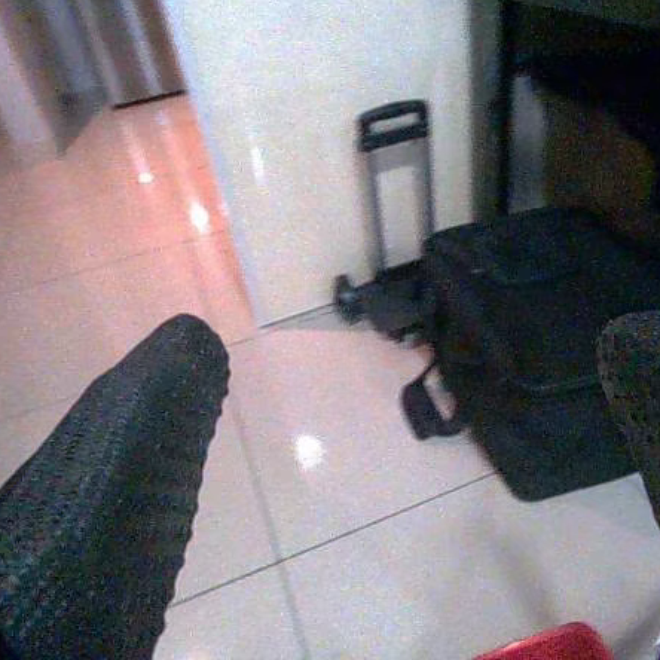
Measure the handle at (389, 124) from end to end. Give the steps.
Actual size ≈ 13.8 cm
Opposite edges: (359, 132), (427, 115)
Apparent size = √((427 - 359)² + (132 - 115)²) = 70 px
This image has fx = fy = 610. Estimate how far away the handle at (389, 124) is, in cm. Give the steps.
Depth = focal length · actual size / apparent size = 610 · 13.8 / 70 = 120.3 cm
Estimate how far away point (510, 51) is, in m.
1.094
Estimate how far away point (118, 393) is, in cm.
7.5
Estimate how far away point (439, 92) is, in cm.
118.6
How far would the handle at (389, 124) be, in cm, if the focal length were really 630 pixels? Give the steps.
Depth = focal length · actual size / apparent size = 630 · 13.8 / 70 = 124.2 cm
